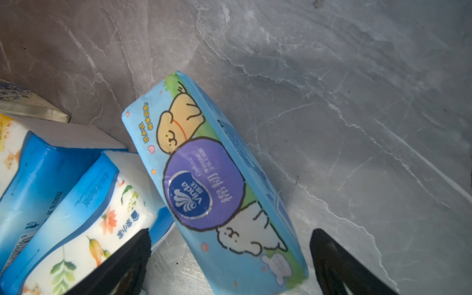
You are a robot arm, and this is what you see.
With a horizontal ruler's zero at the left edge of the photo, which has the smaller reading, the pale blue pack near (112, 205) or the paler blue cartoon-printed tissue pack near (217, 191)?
The pale blue pack
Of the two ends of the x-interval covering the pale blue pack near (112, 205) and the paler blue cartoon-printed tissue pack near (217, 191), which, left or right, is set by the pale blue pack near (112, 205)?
Left
